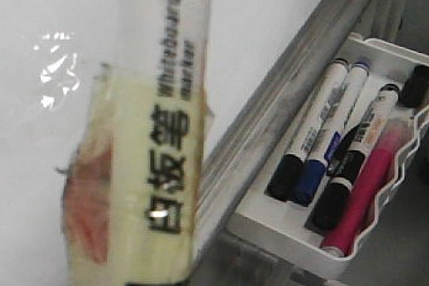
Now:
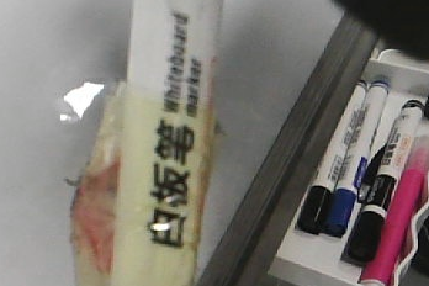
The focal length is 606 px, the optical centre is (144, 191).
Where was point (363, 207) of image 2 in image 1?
[331, 179]
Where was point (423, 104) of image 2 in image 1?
[400, 89]
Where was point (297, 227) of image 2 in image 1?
[267, 192]
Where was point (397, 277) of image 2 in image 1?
[356, 247]
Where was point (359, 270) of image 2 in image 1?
[321, 238]
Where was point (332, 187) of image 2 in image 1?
[304, 158]
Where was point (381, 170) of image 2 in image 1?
[352, 146]
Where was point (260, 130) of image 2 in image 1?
[245, 70]
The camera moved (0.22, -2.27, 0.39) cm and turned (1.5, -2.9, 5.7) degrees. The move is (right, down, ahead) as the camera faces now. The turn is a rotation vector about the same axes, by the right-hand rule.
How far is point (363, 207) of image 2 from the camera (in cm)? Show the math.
Same point in image 1: (331, 179)
Lens distortion: small
Corrected for the turn = (331, 179) rotated by (-1.5, 2.9, -5.7) degrees = (364, 174)
Disparity in y = 174 − 207 = -33 px
Pixels from centre = 174 − 191 = -17 px
Depth = (focal length × move down − pixels from centre × move ahead) ÷ disparity = (606 × (-2.27) − (-17) × 0.39) ÷ (-33) = (-1375.62 − (-6.63)) ÷ (-33) = -1368.99 ÷ (-33) = 41.5 cm
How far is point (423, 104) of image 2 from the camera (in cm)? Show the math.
Same point in image 1: (400, 89)
Lens distortion: small
Corrected for the turn = (400, 89) rotated by (-1.5, 2.9, -5.7) degrees = (425, 76)
Disparity in y = 76 − 104 = -28 px
Pixels from centre = 76 − 191 = -115 px
Depth = (focal length × move down − pixels from centre × move ahead) ÷ disparity = (606 × (-2.27) − (-115) × 0.39) ÷ (-28) = (-1375.62 − (-44.85)) ÷ (-28) = -1330.77 ÷ (-28) = 47.5 cm
